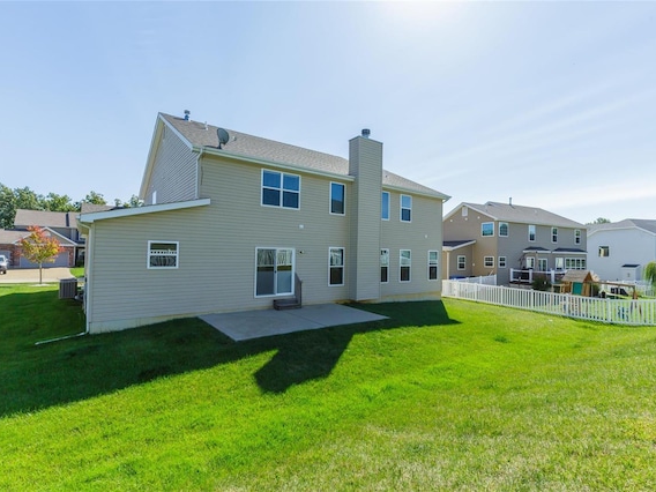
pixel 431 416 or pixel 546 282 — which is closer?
pixel 431 416

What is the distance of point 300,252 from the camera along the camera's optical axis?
479 inches

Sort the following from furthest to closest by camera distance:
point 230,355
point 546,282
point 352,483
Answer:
point 546,282 > point 230,355 > point 352,483

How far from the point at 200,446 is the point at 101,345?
5220 mm

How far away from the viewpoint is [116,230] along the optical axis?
861cm

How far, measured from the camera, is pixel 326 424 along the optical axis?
4.48m

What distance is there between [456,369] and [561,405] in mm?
2815

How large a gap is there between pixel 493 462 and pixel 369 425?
1.83 meters

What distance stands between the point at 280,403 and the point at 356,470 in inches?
86.4

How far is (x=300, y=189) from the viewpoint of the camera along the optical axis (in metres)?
12.2

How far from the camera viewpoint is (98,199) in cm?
5082

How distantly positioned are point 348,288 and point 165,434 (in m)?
9.75

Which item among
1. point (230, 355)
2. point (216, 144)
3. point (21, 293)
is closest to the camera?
point (230, 355)

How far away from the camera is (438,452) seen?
3.36 metres

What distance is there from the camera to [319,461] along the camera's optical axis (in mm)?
3485

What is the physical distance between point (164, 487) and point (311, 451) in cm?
158

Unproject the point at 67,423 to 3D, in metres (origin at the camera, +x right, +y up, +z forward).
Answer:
(-3.75, -2.56, 4.48)

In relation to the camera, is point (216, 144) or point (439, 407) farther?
point (216, 144)

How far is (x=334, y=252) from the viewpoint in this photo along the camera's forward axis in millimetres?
13210

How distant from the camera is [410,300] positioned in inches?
611

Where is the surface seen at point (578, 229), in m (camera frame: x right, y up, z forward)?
(25.72, 1.72, 31.61)

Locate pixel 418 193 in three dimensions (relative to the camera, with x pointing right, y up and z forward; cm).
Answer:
(462, 266, 1565)

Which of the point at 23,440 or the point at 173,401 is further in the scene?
the point at 173,401
